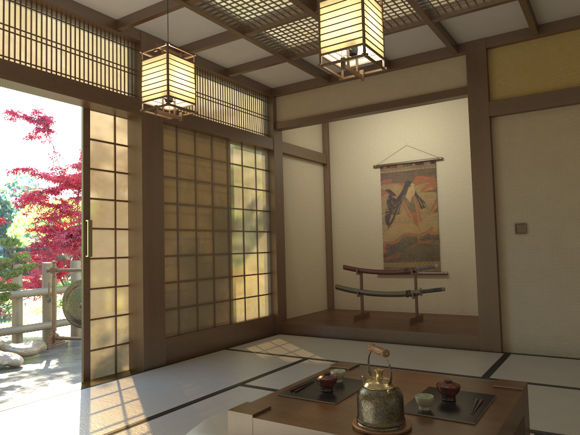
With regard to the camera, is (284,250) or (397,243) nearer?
(284,250)

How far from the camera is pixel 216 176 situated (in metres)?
5.36

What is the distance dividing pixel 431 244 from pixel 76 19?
471 cm

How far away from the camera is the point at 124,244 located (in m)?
4.45

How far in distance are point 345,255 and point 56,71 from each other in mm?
4504

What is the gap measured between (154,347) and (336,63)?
10.5 ft

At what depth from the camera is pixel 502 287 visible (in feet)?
15.6

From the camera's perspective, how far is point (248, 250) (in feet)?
18.9

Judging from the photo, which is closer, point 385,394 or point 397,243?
point 385,394

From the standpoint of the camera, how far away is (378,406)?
1.79 m

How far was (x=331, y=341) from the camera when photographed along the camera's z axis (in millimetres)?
5425

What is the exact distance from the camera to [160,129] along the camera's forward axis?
4604 millimetres

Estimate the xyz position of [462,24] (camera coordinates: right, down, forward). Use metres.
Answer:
(1.56, -1.74, 4.53)

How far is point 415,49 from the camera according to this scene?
5090 mm

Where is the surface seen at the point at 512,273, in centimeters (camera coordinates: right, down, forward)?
(208, 52, 470)

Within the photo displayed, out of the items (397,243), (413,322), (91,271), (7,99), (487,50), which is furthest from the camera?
(7,99)

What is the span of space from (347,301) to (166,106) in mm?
4758

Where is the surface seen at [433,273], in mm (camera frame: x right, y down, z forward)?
(1836, 721, 6423)

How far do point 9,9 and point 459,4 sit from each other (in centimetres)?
341

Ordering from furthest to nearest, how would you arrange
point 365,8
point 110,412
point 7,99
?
point 7,99 > point 110,412 > point 365,8

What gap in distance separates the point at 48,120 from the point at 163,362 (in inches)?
209

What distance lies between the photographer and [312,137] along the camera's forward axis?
7118 mm

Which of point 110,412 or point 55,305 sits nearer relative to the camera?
point 110,412
